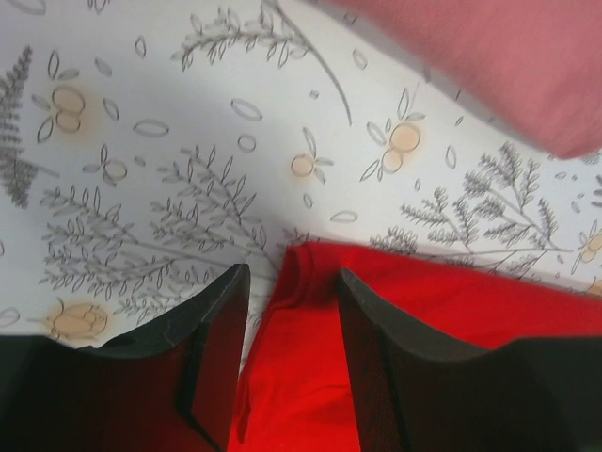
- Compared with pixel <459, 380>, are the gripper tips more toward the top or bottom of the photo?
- top
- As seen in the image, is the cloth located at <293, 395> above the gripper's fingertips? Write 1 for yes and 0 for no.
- 0
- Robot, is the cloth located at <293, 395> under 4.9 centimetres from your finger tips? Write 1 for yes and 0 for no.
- 0
